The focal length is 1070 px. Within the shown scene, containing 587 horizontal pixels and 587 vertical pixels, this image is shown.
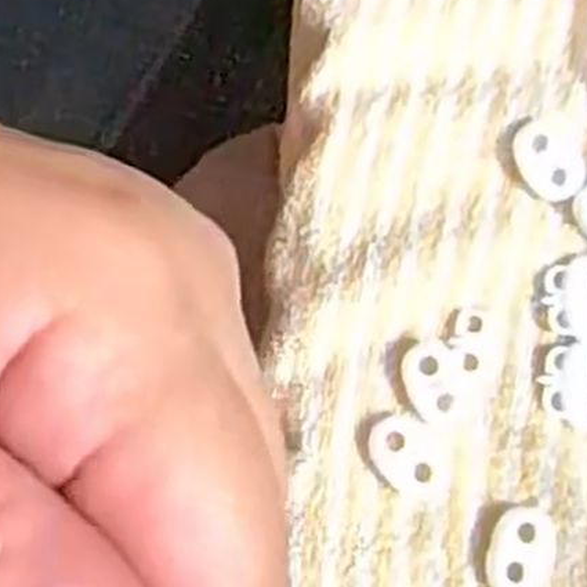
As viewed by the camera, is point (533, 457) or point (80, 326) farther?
point (533, 457)

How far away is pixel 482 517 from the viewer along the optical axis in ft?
0.895

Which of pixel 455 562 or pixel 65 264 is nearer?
pixel 65 264

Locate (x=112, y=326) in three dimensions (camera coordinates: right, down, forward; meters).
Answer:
(-0.019, 0.003, 0.111)

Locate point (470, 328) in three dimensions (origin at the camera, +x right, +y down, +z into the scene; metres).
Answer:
(0.045, 0.009, 0.279)

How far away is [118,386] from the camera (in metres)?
0.111

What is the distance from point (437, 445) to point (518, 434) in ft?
0.070

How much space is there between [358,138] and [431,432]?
8.0 centimetres

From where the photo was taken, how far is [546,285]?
282mm

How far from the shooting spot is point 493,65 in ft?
0.971

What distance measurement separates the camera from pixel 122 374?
0.111 m

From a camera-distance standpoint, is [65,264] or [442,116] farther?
[442,116]

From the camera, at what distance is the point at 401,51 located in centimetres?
29.4

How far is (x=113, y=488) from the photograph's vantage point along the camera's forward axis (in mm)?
111

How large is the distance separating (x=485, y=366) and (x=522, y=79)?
80 mm

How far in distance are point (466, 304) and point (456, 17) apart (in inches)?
3.17

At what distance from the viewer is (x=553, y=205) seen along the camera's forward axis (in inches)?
11.26

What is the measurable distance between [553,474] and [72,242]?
0.627 ft

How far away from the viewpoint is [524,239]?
0.936ft

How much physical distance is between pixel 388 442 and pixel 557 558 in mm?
50

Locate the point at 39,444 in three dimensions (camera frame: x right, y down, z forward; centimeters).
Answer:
(-2.7, 1.6, 11.1)
